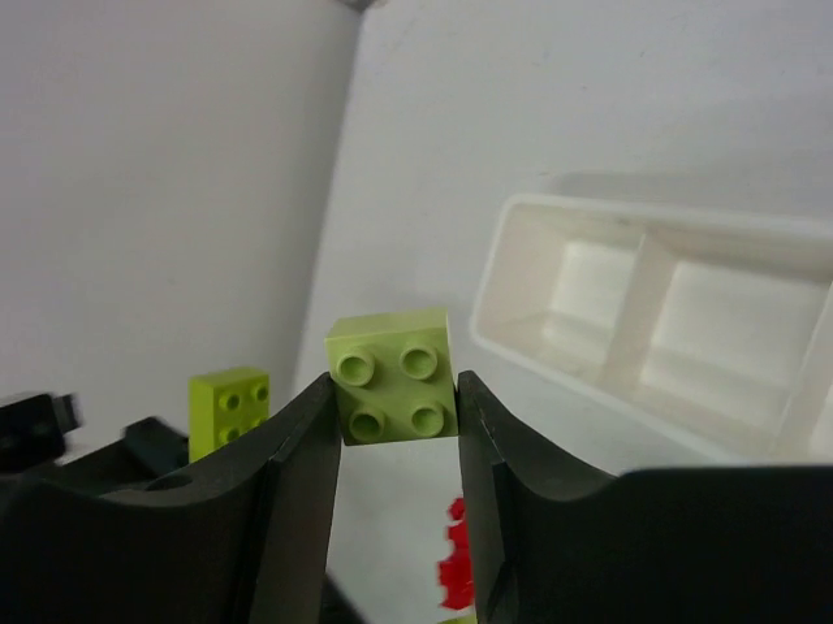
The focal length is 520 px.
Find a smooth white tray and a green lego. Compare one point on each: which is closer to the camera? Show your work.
Smooth white tray: at (683, 317), depth ~ 27.8 cm
Green lego: at (392, 376), depth ~ 13.2 cm
Depths: 13.2 < 27.8
Closer: green lego
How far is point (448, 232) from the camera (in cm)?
46.9
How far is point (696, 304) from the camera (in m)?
0.273
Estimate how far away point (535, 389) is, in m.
0.360
